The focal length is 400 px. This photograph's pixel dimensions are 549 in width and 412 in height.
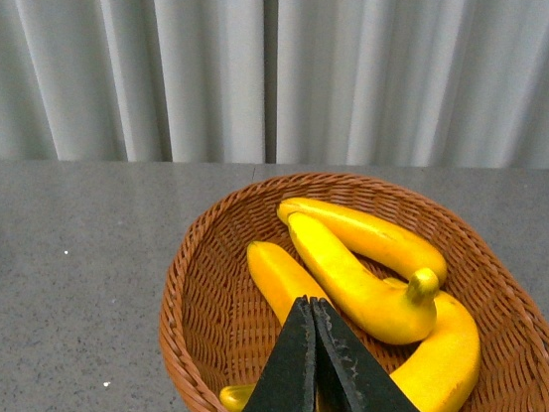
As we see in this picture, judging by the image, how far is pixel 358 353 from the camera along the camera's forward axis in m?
0.076

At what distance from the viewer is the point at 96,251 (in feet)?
1.410

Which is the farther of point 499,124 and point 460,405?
point 499,124

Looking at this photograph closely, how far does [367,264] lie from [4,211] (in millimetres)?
464

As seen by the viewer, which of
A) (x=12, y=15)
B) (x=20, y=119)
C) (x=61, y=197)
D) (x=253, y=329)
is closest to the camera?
(x=253, y=329)

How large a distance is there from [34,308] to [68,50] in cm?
41.5

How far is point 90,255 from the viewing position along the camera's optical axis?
42.4cm

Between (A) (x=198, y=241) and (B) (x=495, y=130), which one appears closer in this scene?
(A) (x=198, y=241)

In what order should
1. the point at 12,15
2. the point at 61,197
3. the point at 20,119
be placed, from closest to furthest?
the point at 61,197 → the point at 12,15 → the point at 20,119

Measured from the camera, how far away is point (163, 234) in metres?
0.463

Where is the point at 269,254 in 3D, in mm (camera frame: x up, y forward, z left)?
(-43, 349, 5)

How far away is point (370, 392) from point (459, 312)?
0.859 ft

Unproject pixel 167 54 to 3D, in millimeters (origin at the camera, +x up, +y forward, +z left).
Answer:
(223, 582, 157)

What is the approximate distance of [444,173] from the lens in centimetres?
64.3

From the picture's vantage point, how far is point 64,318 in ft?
1.116

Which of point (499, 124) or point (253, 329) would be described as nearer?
point (253, 329)

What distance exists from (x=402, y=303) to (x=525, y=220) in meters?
0.345

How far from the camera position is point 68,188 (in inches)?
22.48

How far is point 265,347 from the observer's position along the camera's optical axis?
0.306 meters

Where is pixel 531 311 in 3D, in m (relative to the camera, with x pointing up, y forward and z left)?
(-0.072, 0.269, -0.175)

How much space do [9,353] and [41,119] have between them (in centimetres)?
48.5

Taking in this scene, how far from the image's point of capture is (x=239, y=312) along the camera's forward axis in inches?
13.36

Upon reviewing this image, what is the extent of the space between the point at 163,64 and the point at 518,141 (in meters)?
0.576
